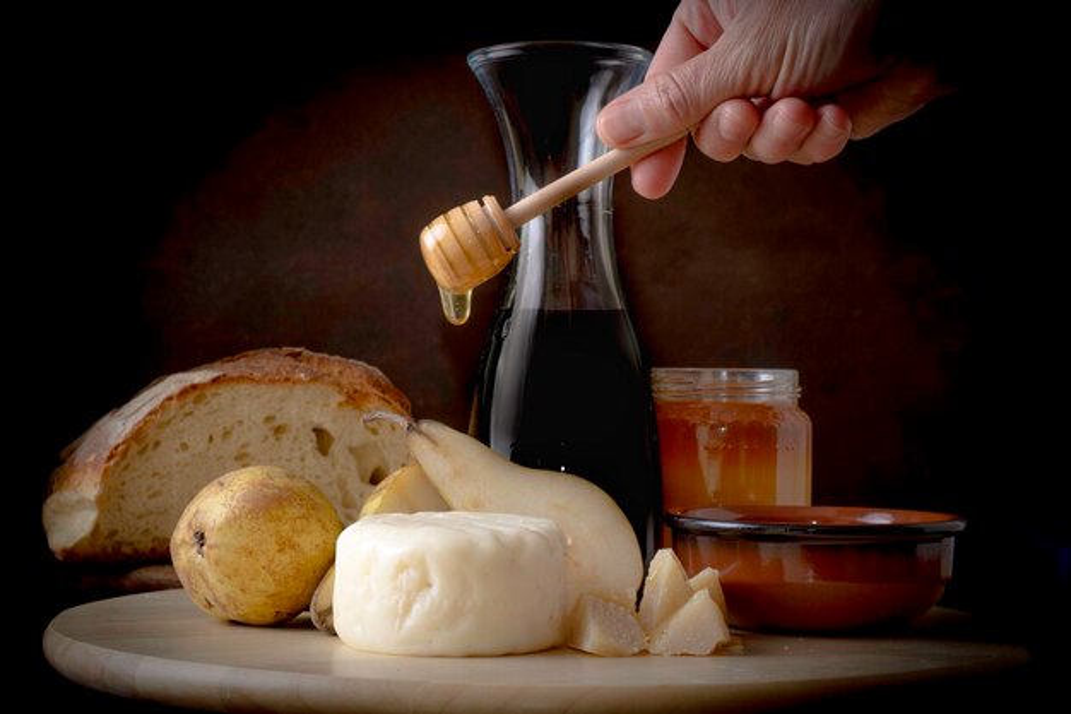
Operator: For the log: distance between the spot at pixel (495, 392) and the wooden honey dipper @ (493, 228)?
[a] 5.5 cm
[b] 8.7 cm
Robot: [b] 8.7 cm
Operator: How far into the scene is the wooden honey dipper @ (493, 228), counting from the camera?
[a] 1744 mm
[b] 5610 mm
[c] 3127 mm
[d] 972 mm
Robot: [d] 972 mm
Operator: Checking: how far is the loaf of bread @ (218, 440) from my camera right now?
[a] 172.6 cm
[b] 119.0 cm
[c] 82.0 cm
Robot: [b] 119.0 cm
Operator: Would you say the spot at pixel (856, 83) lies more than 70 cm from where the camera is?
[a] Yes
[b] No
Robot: [a] Yes
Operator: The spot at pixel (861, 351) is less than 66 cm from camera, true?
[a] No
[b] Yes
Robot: [a] No
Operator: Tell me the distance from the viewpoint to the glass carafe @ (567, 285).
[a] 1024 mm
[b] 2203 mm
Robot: [a] 1024 mm
